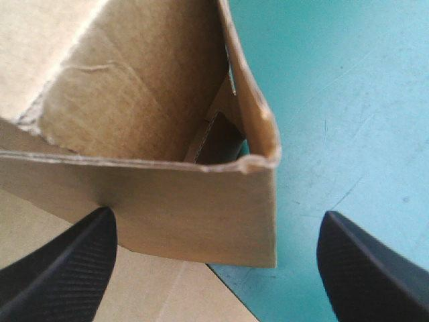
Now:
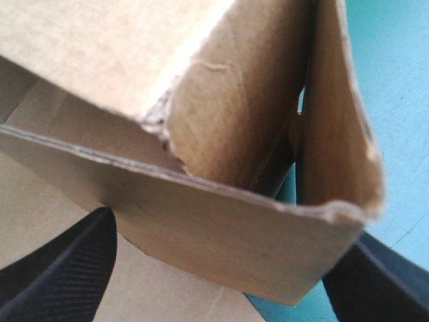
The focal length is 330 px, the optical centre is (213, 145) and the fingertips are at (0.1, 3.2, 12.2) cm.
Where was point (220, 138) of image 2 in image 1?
[119, 127]
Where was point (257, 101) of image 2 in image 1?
[163, 89]
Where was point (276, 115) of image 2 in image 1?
[197, 99]
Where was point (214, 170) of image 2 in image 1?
[121, 155]
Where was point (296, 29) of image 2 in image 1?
[194, 20]
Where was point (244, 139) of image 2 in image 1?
[156, 124]
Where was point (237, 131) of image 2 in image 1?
[144, 119]
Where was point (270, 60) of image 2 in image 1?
[168, 52]
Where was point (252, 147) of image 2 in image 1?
[172, 130]
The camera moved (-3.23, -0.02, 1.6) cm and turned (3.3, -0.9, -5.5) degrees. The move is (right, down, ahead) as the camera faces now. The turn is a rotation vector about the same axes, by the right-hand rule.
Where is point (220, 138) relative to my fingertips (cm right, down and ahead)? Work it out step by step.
Same point in image 1: (119, 127)
Lens distortion: small
Corrected for the turn = (119, 127) rotated by (-3.3, 0.9, 5.5) degrees = (126, 137)
Parallax in x = 126 - 220 = -94 px
Pixels from centre = 126 - 213 = -87 px
Depth = (focal length × move right - pixels from centre × move ahead) / parallax = (330 × (-3.23) - (-87) × 1.6) / (-94) = (-1065.9 - (-139.2)) / (-94) = -926.7 / (-94) = 9.9 cm
Right of the camera = (x - centre x) × depth / focal length = (220 - 213) × 9.9 / 330 = 0.2 cm
Down from the camera = (y - centre y) × depth / focal length = (138 - 145) × 9.9 / 330 = -0.2 cm
From the fingertips = (right, down, depth) - fingertips = (0.2, -0.2, 9.9) - (0.1, 3.2, 12.2) = (0.1, -3.4, -2.3) cm
Between the fingers? no
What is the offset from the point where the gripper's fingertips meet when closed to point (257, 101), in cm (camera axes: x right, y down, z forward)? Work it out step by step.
Same point in image 1: (163, 89)
Lens distortion: small
Corrected for the turn = (163, 89) rotated by (-3.3, 0.9, 5.5) degrees = (173, 104)
Parallax in x = 173 - 257 = -84 px
Pixels from centre = 173 - 213 = -40 px
Depth = (focal length × move right - pixels from centre × move ahead) / parallax = (330 × (-3.23) - (-40) × 1.6) / (-84) = (-1065.9 - (-64)) / (-84) = -1001.9 / (-84) = 11.9 cm
Right of the camera = (x - centre x) × depth / focal length = (257 - 213) × 11.9 / 330 = 1.6 cm
Down from the camera = (y - centre y) × depth / focal length = (101 - 145) × 11.9 / 330 = -1.6 cm
From the fingertips = (right, down, depth) - fingertips = (1.6, -1.6, 11.9) - (0.1, 3.2, 12.2) = (1.5, -4.8, -0.3) cm
Between the fingers? no
